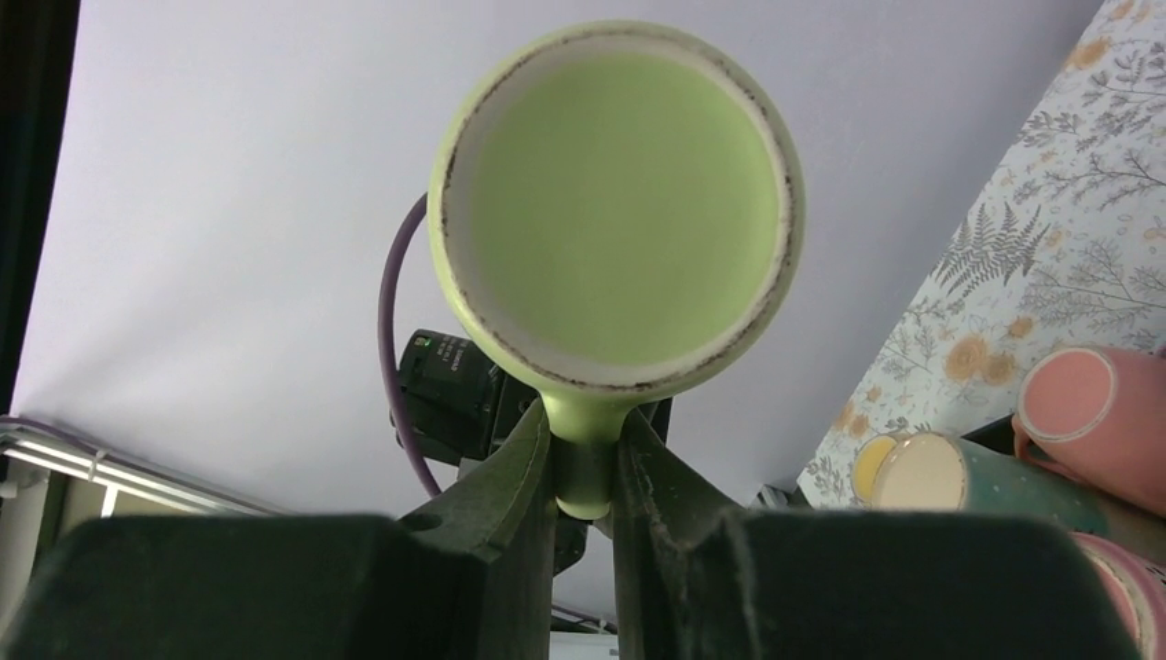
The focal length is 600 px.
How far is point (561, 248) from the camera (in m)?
0.089
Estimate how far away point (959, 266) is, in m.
0.597
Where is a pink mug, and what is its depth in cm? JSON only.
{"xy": [1091, 406], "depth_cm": 30.6}
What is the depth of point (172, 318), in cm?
70.0
